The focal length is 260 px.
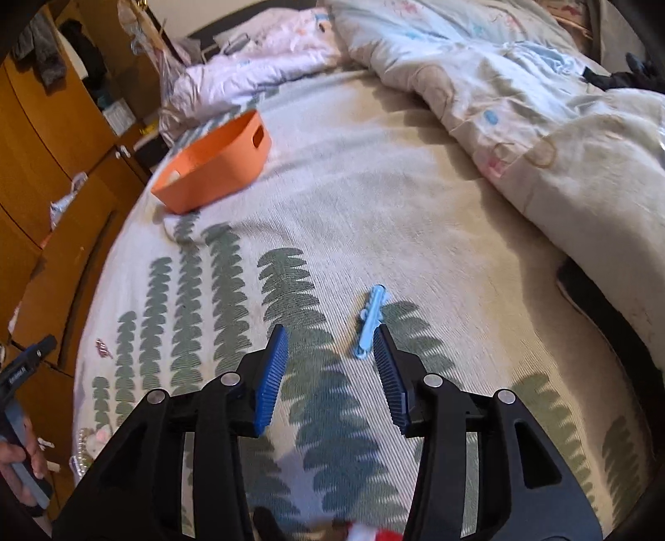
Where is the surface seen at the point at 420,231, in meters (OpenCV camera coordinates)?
(0.081, -0.031, 0.213)

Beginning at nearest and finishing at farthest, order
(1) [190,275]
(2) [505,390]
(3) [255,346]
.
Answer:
(2) [505,390] < (3) [255,346] < (1) [190,275]

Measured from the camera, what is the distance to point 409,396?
0.071 m

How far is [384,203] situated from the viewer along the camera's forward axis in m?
0.242

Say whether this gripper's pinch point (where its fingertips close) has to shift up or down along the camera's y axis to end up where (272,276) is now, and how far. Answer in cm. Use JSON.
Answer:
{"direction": "up", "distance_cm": 2.8}

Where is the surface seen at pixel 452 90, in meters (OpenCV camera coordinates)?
(0.155, -0.219, 0.238)

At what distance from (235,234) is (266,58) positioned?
0.725m

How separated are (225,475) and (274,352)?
2.30 inches

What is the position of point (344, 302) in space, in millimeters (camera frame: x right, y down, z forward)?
(12, 26, 190)

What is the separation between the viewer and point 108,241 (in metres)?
0.849

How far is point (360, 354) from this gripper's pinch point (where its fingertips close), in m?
0.041

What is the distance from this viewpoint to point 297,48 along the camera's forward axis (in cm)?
61.4

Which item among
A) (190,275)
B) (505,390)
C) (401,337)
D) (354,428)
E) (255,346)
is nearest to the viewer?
(505,390)

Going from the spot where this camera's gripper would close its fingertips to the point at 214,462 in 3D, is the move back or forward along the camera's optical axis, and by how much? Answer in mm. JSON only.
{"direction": "back", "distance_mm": 85}

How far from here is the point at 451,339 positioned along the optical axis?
153 millimetres

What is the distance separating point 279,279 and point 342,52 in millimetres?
774

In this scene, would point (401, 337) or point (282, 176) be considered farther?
point (282, 176)

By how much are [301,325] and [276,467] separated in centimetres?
10.5

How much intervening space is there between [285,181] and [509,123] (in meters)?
0.275

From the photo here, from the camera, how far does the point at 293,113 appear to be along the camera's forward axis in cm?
46.7

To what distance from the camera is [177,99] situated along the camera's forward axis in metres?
0.612

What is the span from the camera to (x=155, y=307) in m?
0.270

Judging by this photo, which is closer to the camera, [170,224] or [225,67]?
[170,224]

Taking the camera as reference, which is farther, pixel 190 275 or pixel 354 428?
pixel 190 275

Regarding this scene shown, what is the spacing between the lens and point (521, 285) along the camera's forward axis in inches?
6.30

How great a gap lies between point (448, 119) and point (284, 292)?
0.900 ft

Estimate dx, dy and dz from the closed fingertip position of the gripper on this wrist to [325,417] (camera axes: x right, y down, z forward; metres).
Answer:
(-0.003, 0.057, 0.012)
